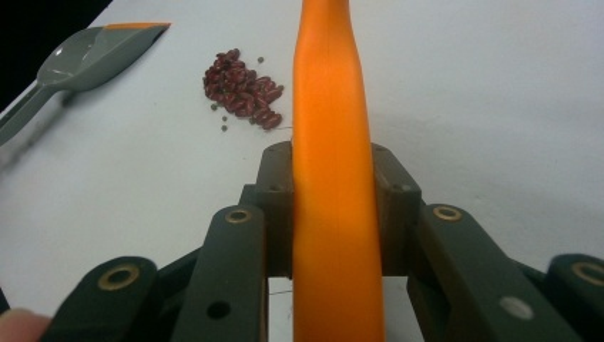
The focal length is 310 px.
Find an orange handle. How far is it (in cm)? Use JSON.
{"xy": [338, 305], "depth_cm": 7.4}
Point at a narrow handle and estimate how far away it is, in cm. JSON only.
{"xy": [19, 114], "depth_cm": 36.7}
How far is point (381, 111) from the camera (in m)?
0.197
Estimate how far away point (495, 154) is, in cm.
15.5
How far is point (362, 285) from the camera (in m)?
0.075
